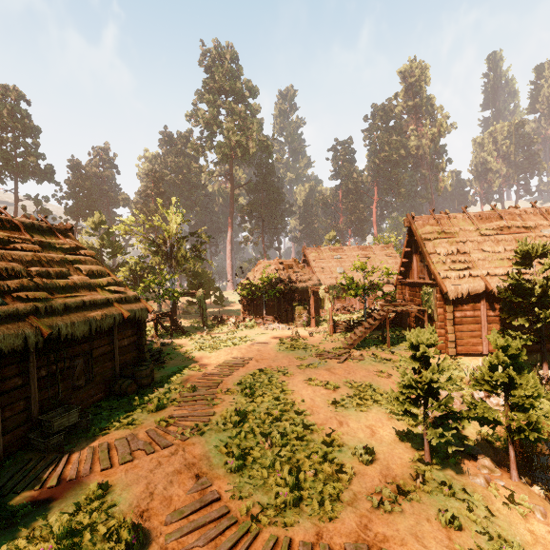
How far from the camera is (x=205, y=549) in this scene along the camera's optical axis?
5.80 meters

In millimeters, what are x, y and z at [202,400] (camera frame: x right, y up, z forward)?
(-2844, -4892, 11800)

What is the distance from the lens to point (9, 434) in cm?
847

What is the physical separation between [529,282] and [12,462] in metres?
20.2

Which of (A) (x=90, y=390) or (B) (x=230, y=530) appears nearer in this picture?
(B) (x=230, y=530)

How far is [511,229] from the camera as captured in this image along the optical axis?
58.9 ft

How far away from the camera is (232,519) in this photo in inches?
253

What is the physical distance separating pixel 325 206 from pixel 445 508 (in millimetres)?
75686

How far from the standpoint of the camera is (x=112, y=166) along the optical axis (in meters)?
66.3

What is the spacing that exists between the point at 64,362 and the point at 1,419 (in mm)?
2329

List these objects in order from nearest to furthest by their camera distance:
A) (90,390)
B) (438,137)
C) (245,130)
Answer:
(90,390) < (245,130) < (438,137)

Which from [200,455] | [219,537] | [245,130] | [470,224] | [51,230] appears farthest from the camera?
[245,130]

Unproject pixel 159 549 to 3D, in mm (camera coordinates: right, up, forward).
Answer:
(-2210, -5248, 5733)

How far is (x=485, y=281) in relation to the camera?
15.4 m

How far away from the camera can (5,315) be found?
8.69m

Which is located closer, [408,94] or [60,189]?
[60,189]

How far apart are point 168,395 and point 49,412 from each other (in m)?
4.05

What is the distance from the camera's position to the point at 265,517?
6461mm

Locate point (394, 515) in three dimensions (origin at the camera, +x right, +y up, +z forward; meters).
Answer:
(2.59, -5.21, 6.55)

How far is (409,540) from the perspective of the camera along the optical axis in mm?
5917

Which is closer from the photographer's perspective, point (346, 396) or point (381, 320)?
point (346, 396)

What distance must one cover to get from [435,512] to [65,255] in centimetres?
1589

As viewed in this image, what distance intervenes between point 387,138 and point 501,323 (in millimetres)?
65752
